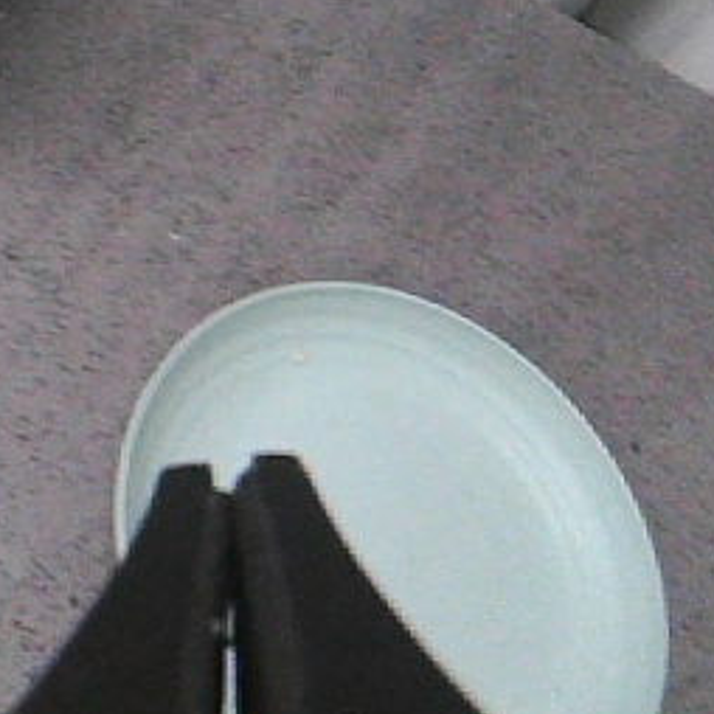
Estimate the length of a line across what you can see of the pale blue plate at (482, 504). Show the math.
Actual span ≈ 19.4 cm
Edge pixels: (162, 367), (668, 637)
Span in pixels = √((668 − 162)² + (637 − 367)²) = 574 px
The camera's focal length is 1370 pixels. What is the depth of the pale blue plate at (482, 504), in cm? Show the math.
Depth = focal length × actual span / span in pixels = 1370 × 19.4 / 574 = 46.3 cm
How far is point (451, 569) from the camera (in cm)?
47.9
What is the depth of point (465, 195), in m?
0.60
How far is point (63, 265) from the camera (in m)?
0.49
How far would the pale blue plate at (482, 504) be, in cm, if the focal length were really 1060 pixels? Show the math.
Depth = focal length × actual span / span in pixels = 1060 × 19.4 / 574 = 35.8 cm
